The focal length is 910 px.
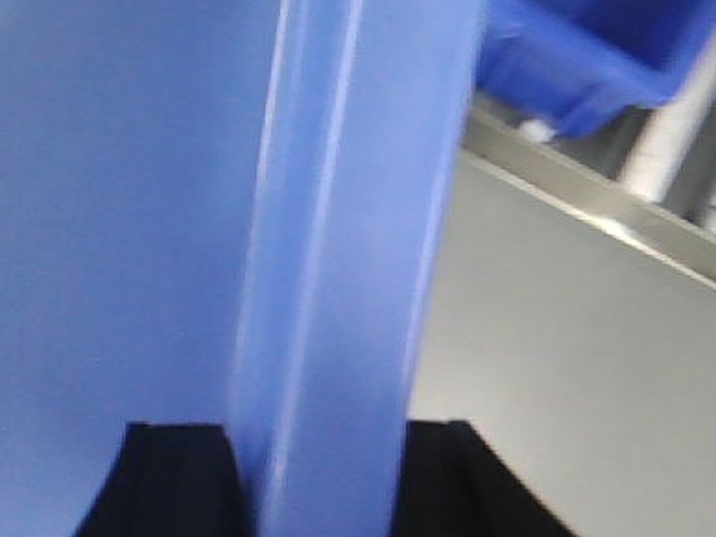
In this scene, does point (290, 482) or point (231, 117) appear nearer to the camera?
point (290, 482)

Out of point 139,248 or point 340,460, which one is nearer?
point 340,460

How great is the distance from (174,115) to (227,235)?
23 mm

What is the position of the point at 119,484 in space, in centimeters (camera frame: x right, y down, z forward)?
(-2.5, 2.3, 9.6)

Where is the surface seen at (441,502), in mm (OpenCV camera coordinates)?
(9, 24, 96)

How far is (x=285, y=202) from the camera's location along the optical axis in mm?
125

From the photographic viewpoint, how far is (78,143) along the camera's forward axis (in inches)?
6.13

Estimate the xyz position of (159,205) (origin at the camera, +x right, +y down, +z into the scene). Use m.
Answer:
(-0.035, -0.011, 0.157)

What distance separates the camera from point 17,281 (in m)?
0.154

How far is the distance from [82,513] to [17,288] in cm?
4.1

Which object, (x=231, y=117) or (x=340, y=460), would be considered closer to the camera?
(x=340, y=460)

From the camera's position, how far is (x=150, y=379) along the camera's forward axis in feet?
0.516

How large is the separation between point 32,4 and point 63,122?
0.022 m

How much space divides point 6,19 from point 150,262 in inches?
1.98

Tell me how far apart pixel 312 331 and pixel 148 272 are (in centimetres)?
6.7

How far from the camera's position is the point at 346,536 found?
9.6 centimetres

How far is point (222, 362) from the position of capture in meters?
0.160

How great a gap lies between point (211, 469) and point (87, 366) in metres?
0.066

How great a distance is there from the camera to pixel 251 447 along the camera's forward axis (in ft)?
0.349

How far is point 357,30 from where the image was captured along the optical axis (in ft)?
0.318

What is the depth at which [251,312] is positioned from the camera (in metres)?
0.153
